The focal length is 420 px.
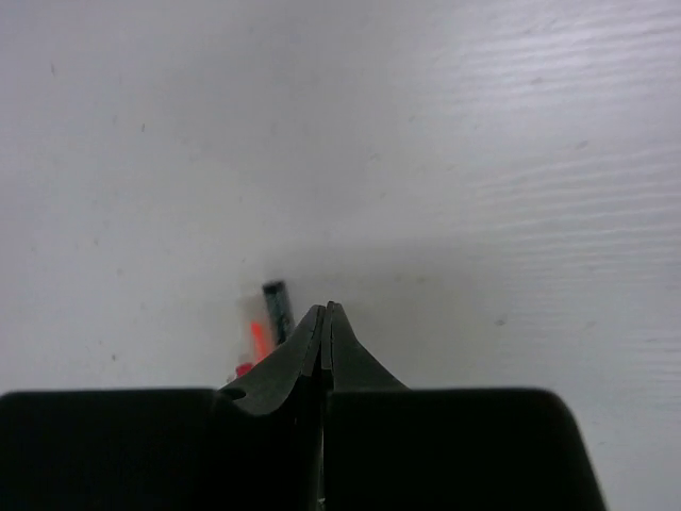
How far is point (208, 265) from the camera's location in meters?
0.199

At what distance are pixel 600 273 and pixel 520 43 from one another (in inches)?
3.49

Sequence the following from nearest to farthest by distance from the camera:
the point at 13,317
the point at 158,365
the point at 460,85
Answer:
the point at 460,85, the point at 158,365, the point at 13,317

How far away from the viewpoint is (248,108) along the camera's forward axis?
0.589 ft

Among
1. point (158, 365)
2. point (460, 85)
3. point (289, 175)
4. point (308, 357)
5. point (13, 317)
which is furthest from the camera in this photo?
point (13, 317)

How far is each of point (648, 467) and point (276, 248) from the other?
0.573ft

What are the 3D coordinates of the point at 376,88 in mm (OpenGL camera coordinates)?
(13, 66, -164)

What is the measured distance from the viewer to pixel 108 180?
20.5cm

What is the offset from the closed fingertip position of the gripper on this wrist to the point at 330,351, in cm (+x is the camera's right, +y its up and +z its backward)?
(0.2, -0.3, 5.1)

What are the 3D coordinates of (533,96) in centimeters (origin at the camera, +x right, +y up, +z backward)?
(6.9, 5.9, -15.1)

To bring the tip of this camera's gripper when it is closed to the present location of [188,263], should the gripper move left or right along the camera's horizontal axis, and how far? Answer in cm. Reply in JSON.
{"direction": "left", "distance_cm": 6.9}

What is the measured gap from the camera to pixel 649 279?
0.497 feet

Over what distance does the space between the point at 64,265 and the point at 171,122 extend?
102 millimetres

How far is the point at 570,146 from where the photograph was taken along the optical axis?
0.493 ft

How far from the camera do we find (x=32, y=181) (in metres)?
0.218

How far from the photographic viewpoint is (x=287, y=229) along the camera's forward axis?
0.607ft

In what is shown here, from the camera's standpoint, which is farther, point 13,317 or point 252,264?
point 13,317

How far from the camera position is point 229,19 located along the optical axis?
175 millimetres

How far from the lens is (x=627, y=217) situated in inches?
5.89

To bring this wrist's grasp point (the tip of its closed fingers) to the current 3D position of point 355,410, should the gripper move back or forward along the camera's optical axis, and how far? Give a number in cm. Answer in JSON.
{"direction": "back", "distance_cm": 11.7}

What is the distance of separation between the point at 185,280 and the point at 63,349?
0.095m

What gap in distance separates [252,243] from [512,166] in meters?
0.113

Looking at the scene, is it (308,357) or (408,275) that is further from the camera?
(408,275)

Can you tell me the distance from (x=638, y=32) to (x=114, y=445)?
0.597 feet

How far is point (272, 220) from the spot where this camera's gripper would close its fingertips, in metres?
0.057

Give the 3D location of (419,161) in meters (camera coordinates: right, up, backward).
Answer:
(0.030, 0.038, -0.165)

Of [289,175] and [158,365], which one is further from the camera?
[158,365]
